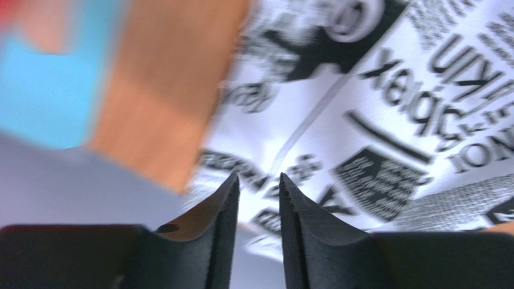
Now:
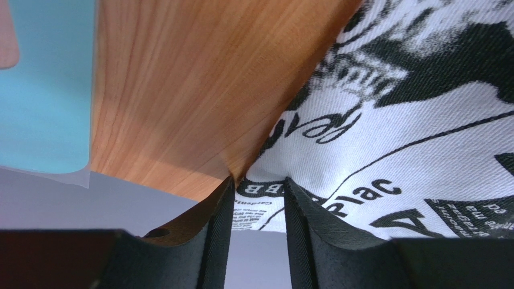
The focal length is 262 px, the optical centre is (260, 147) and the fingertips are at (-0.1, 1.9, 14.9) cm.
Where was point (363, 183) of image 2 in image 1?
[292, 158]
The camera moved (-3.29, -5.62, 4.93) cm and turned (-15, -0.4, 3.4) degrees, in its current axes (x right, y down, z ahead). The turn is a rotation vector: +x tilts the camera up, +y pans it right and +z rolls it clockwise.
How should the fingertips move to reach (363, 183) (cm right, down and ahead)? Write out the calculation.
Match in image 1: (292, 158)
Lens distortion: small
Without the rotation = (292, 158) rotated by (15, 0.4, -3.4) degrees = (293, 86)
Shift in y = 86 − 183 = -97 px
Pixels from centre = 86 − 147 = -61 px
Depth = (focal length × move down − pixels from centre × move ahead) / shift = (262 × (-5.62) − (-61) × 4.93) / (-97) = (-1472.44 − (-300.73)) / (-97) = -1171.71 / (-97) = 12.1 cm
Right of the camera = (x − centre x) × depth / focal length = (363 − 260) × 12.1 / 262 = 4.8 cm
Down from the camera = (y − centre y) × depth / focal length = (183 − 147) × 12.1 / 262 = 1.7 cm
From the fingertips = (right, down, depth) − fingertips = (4.8, 1.7, 12.1) − (-0.1, 1.9, 14.9) = (4.9, -0.2, -2.8) cm
Between the fingers? no
